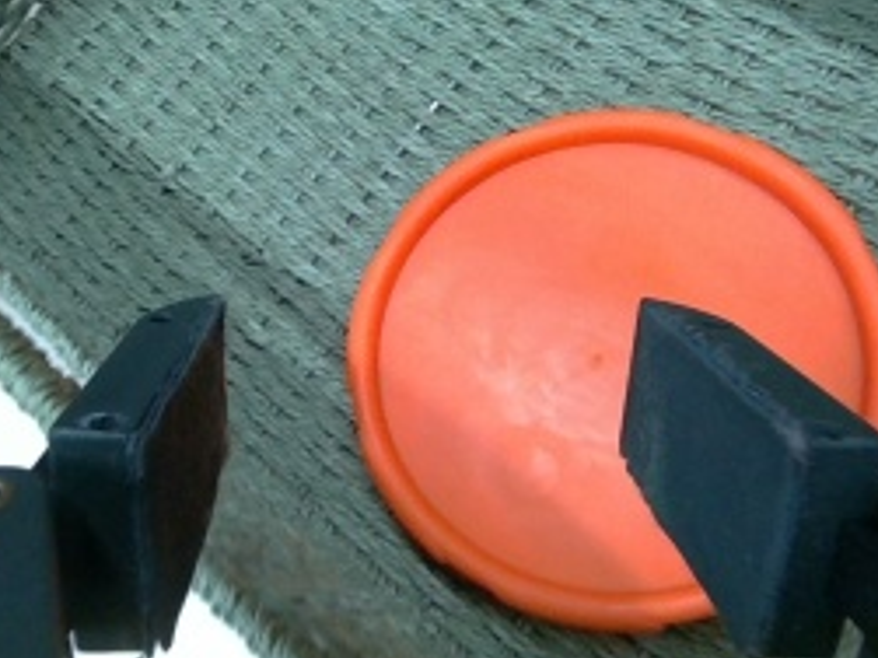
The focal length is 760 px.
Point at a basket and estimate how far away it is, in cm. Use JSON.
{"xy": [124, 85], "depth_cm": 32.0}
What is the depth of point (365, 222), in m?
0.272
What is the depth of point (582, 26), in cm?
26.9
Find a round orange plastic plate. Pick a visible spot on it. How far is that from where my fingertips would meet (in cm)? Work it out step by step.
Where the fingertips would meet: at (411, 352), depth ≈ 11.2 cm
Round orange plastic plate: at (617, 208), depth ≈ 23.2 cm
Forward = object depth - fingertip depth = 23.2 - 11.2 = 12.0 cm
Right of the fingertips ≈ 7.3 cm
Down from the fingertips ≈ -3.5 cm
Distance = √(forward² + right² + down²) = √(12.0² + 7.3² + (-3.5)²) = 14.5 cm
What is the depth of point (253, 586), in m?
0.126
